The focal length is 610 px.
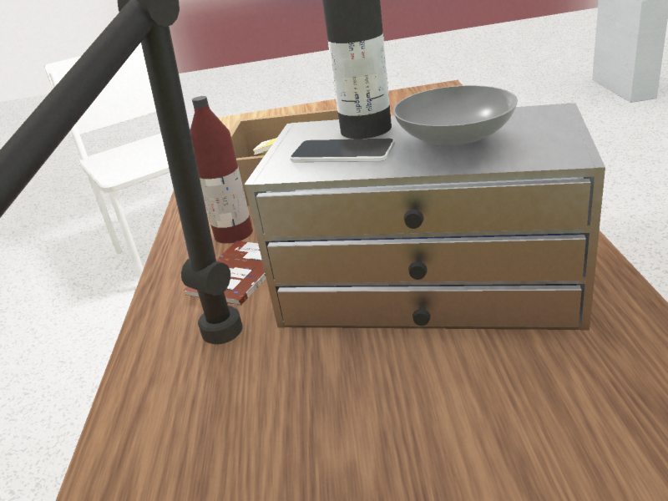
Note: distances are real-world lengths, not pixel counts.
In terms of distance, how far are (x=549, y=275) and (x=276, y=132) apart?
0.997 metres

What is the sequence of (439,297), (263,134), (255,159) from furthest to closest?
(263,134) → (255,159) → (439,297)

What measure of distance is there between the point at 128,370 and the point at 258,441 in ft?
0.977

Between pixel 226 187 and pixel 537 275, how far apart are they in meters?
0.666

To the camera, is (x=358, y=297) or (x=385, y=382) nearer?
(x=385, y=382)

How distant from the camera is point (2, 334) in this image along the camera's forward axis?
91.26 inches

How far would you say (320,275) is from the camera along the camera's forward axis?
0.956m

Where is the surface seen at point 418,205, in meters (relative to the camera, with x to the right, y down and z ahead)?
(0.120, -0.063, 0.860)

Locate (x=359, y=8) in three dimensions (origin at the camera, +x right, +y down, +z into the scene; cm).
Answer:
(3.8, -35.9, 90.2)

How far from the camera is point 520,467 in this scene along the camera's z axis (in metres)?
0.738

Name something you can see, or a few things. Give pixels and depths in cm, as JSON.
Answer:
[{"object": "phone", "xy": [343, 150], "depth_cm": 94.9}, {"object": "bowl", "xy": [455, 112], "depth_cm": 101.0}, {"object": "bottle", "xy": [219, 175], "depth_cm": 124.9}]

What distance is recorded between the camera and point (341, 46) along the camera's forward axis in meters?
0.934

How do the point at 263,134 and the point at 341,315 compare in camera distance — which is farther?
the point at 263,134

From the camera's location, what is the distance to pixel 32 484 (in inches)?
65.40

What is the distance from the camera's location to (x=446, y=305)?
94.2 centimetres

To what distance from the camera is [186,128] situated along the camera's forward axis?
2.872 ft

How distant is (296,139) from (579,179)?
46.9 centimetres

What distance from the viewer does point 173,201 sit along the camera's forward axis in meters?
1.564
